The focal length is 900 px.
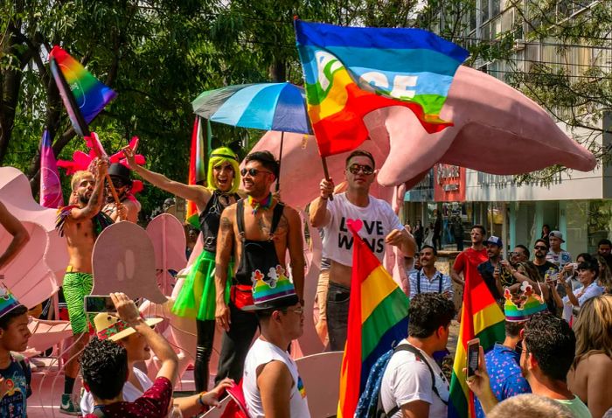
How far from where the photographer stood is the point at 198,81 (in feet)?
42.6

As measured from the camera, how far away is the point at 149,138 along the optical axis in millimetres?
12758

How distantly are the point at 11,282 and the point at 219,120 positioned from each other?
2752 mm

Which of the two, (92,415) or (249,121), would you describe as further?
(249,121)

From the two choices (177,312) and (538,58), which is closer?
(177,312)

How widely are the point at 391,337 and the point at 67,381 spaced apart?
9.43 feet

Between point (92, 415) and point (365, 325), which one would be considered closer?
point (92, 415)

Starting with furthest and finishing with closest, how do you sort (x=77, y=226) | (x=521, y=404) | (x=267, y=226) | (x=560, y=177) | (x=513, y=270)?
(x=560, y=177) > (x=513, y=270) > (x=77, y=226) > (x=267, y=226) > (x=521, y=404)

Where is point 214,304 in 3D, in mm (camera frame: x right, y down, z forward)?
(-626, 656, 6152)

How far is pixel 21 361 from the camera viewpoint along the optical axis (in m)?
4.05

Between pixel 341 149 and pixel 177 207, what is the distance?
30.4 feet

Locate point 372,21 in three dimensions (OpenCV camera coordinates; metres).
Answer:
(1.26, -3.59, 17.19)

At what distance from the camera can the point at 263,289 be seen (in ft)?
12.0

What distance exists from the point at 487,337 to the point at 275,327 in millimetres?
1259

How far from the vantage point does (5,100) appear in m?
13.3

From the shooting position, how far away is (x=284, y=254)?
18.3 ft

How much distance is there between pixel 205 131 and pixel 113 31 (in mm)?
3509

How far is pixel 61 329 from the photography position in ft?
23.6

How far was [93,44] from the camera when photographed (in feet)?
37.4

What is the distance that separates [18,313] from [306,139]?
177 inches

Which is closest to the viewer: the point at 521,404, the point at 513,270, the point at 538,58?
the point at 521,404

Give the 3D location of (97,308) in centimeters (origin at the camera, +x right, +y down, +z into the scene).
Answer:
(-116, 55, 500)

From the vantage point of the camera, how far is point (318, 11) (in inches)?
505
